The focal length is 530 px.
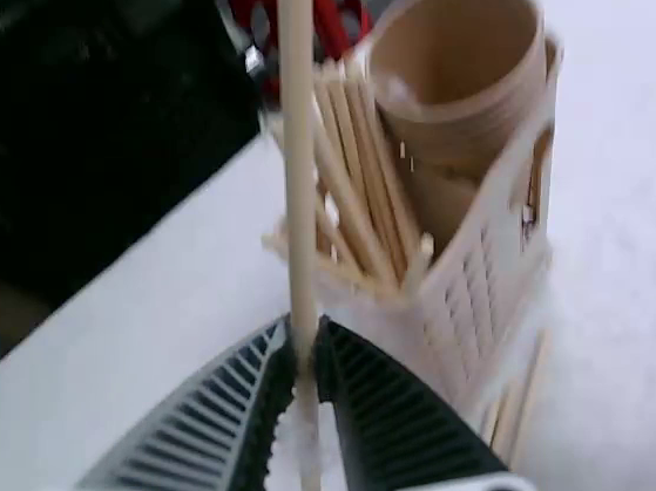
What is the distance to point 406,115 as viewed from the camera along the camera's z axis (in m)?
0.23

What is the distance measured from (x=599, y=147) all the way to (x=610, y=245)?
3.02 inches

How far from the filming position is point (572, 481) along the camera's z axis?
0.28 metres

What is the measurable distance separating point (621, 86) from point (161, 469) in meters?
0.41

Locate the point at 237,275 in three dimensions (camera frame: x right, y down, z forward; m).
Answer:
(-0.069, 0.023, 0.409)

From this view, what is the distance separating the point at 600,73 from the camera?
394 mm

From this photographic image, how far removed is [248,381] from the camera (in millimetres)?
112

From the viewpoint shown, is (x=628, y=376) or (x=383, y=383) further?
(x=628, y=376)

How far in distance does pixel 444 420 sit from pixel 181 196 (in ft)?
2.17

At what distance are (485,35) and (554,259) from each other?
0.496 feet

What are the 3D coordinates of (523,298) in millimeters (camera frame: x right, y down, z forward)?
(120, 32, 332)

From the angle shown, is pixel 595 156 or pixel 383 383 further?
pixel 595 156

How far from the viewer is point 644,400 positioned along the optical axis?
289mm

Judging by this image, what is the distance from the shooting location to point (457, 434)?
0.312ft

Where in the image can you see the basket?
[487,274]

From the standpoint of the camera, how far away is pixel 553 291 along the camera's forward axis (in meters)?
0.33

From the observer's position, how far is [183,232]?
444 millimetres

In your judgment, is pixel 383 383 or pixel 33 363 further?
pixel 33 363
